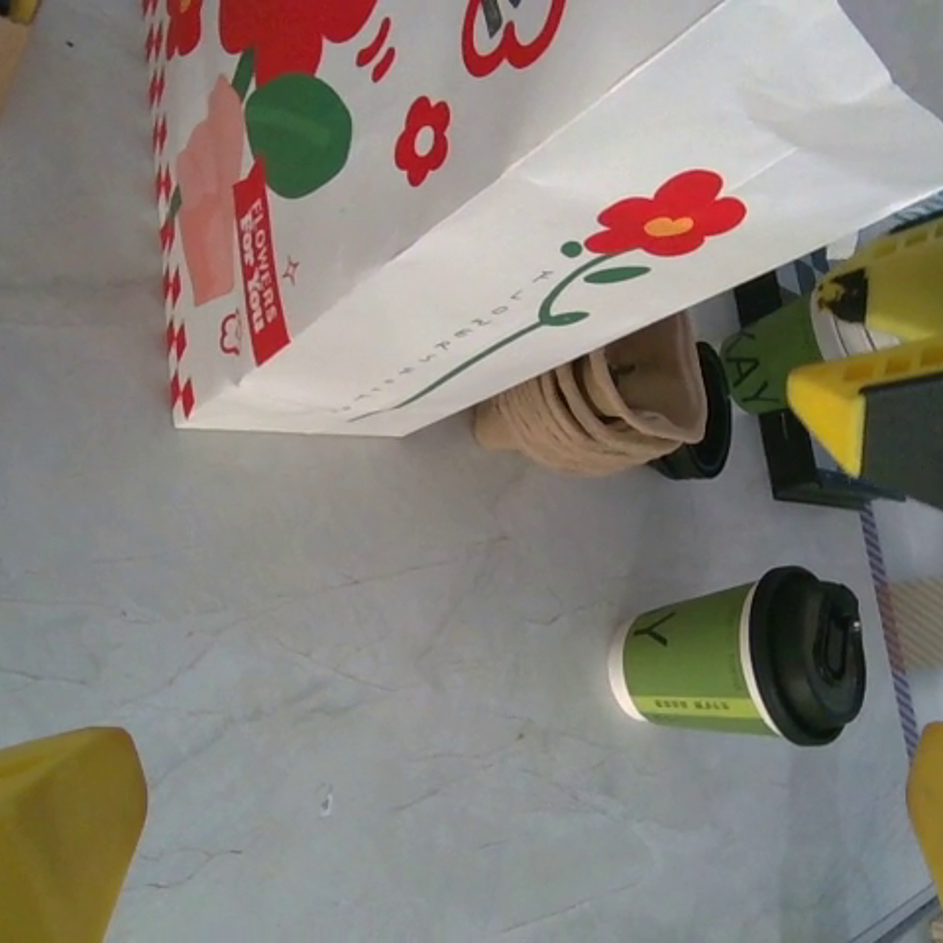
To extend this photo's scene beyond the takeout coffee, continuing away from the gripper, should I add canvas on the left or right edge?
Answer: Right
If the robot grabbed at the view's centre and missed the takeout coffee, on which side of the takeout coffee did that attempt land, left or right?
Answer: Left
